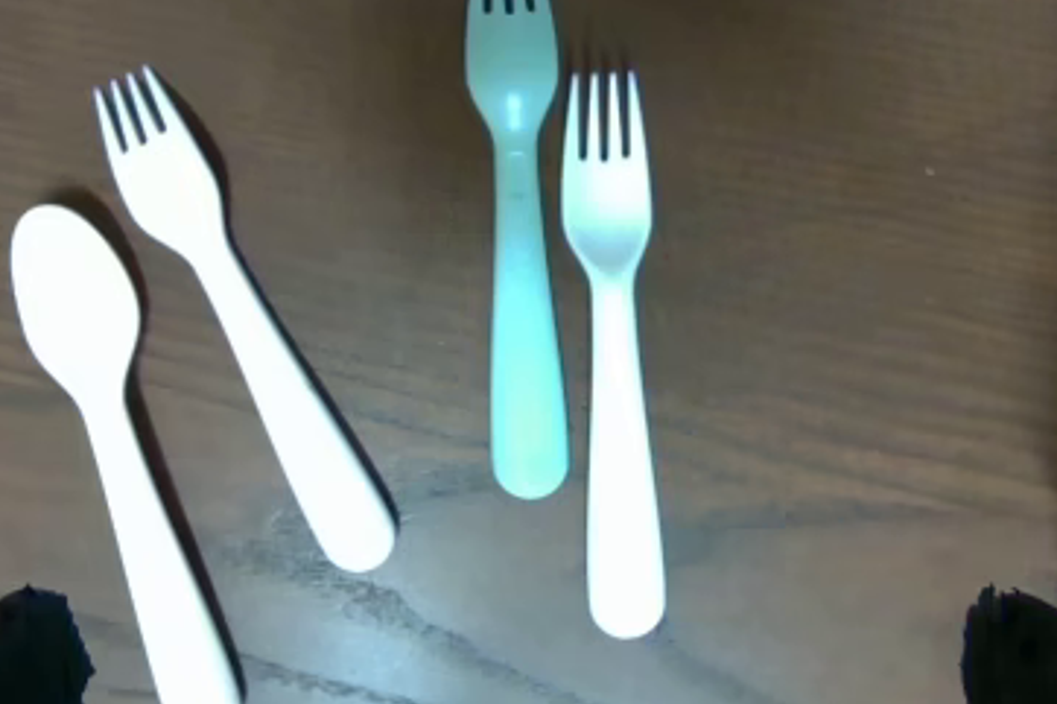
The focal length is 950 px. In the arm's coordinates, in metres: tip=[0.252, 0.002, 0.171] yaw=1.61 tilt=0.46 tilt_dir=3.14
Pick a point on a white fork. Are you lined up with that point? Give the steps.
White fork: at (159, 162)
Where the gripper would land: (495, 425)
Gap right in the picture ≈ -0.097 m
Gap up in the picture ≈ 0.075 m
Picture right, in the arm's axes = (cos(yaw), sin(yaw)) = (cos(1.61), sin(1.61)) = (-0.039, 0.999)
Picture up, in the arm's axes = (-sin(yaw), cos(yaw)) = (-0.999, -0.039)
Move = gap right × picture right + gap up × picture up = -0.097 × (-0.039, 0.999) + 0.075 × (-0.999, -0.039) = (-0.071, -0.100) m
New position = tip + move = (0.252, 0.002) + (-0.071, -0.100) = (0.181, -0.098) m
Distance to move = √((-0.071)² + (-0.100)²) = 0.123 m
Lined up (within 0.02 m)? 0.123 ≥ 0.02, so no
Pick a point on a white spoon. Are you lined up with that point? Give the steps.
White spoon: at (80, 311)
Where the gripper would land: (495, 425)
Gap right in the picture ≈ -0.120 m
Gap up in the picture ≈ 0.032 m
Picture right, in the arm's axes = (cos(yaw), sin(yaw)) = (cos(1.61), sin(1.61)) = (-0.039, 0.999)
Picture up, in the arm's axes = (-sin(yaw), cos(yaw)) = (-0.999, -0.039)
Move = gap right × picture right + gap up × picture up = -0.120 × (-0.039, 0.999) + 0.032 × (-0.999, -0.039) = (-0.027, -0.121) m
New position = tip + move = (0.252, 0.002) + (-0.027, -0.121) = (0.225, -0.119) m
Distance to move = √((-0.027)² + (-0.121)²) = 0.124 m
Lined up (within 0.02 m)? 0.124 ≥ 0.02, so no
